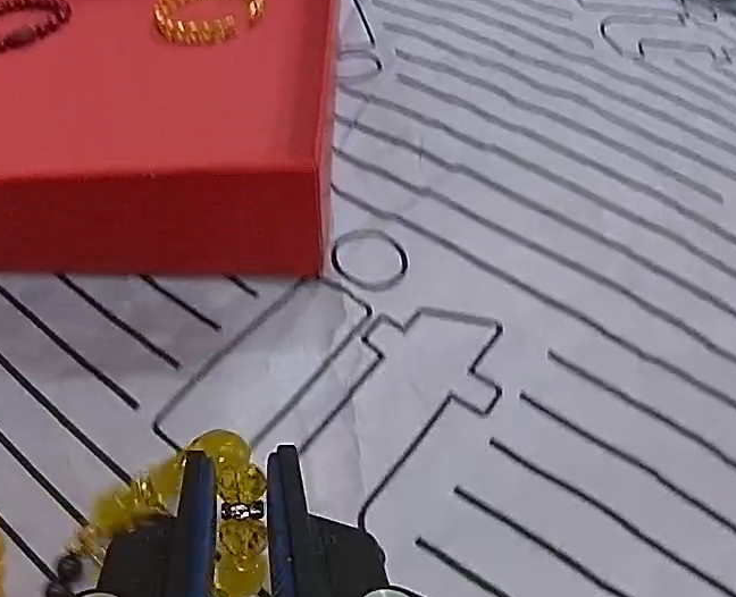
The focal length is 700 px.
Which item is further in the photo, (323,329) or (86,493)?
(323,329)

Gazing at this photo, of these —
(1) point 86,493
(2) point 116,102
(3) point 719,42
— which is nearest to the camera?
(1) point 86,493

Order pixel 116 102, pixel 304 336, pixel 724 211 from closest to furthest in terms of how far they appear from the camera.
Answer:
pixel 304 336, pixel 724 211, pixel 116 102

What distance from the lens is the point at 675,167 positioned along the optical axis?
27.7 cm

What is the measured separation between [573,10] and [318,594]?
0.355 m

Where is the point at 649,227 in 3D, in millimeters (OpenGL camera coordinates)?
(109, 27, -256)

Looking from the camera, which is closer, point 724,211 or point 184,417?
point 184,417

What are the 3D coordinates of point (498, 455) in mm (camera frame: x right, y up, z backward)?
(39, -45, -201)

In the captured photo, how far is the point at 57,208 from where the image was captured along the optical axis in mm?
206

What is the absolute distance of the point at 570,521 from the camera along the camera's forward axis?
18.8 cm

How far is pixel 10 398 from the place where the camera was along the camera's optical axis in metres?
0.206

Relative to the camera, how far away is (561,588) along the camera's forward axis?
0.177 metres

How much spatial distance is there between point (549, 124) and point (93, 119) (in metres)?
0.201

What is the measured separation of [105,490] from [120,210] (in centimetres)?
8.6

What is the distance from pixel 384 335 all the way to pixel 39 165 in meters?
0.166

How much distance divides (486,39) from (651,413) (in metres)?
0.205

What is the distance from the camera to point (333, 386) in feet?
0.700

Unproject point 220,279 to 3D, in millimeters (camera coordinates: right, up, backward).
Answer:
(-50, 6, -237)

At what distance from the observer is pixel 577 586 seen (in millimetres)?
177

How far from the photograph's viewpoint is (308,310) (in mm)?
230

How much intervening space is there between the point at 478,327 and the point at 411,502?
0.208 ft

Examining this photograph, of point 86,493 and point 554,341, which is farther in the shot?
point 554,341

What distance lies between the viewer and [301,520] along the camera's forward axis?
98 millimetres
